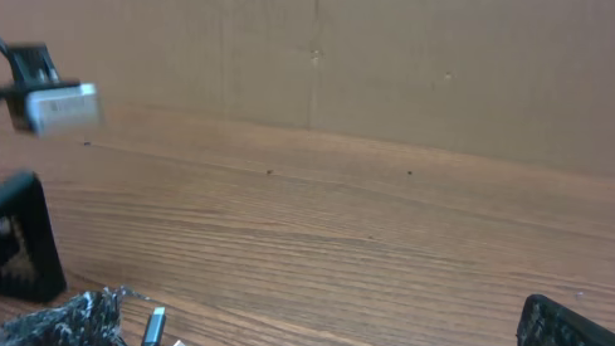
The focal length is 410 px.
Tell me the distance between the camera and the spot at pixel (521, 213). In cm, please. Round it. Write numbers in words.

Forty-six centimetres.

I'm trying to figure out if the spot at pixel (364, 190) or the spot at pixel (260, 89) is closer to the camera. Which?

The spot at pixel (364, 190).

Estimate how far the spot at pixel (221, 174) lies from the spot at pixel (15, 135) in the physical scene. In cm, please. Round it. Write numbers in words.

Thirty-two centimetres.

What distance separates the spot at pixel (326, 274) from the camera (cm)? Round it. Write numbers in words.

Thirty-six centimetres.

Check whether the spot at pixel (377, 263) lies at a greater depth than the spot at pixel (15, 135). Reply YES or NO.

NO.

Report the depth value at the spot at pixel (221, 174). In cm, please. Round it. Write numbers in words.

Fifty-one centimetres.

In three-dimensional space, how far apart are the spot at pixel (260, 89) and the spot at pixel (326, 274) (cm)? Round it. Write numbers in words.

Thirty-seven centimetres.

